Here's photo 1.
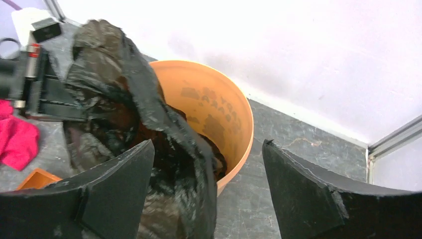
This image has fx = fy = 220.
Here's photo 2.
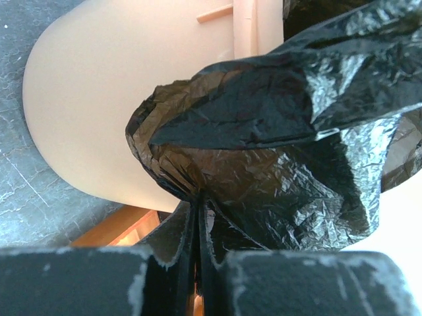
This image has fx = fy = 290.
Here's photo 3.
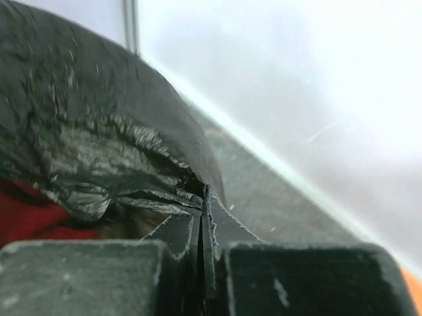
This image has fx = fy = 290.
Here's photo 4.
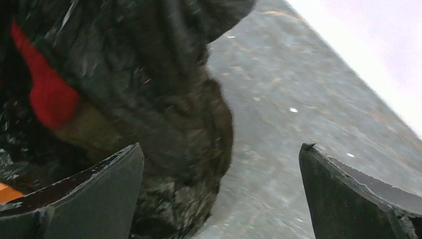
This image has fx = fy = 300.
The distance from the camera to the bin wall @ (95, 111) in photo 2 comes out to 18.7 cm.
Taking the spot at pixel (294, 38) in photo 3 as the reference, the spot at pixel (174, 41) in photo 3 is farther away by 20.8 cm.
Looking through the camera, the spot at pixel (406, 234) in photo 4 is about 6.1 cm away.
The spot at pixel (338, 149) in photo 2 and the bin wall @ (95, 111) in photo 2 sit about 15.4 cm from each other.
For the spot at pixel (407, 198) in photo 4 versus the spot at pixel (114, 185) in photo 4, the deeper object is the spot at pixel (114, 185) in photo 4.
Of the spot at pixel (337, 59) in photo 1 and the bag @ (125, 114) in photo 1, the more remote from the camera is the spot at pixel (337, 59) in photo 1.
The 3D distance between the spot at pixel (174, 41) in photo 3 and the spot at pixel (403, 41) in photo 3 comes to 49.3 cm.
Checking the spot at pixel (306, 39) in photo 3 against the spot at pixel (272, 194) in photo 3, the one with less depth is the spot at pixel (306, 39) in photo 3.
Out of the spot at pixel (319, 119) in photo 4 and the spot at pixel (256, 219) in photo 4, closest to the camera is the spot at pixel (256, 219) in photo 4.
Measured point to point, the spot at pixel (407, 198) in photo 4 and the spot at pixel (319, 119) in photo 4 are 36.0 cm apart.
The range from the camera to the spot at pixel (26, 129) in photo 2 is 25.9 cm.
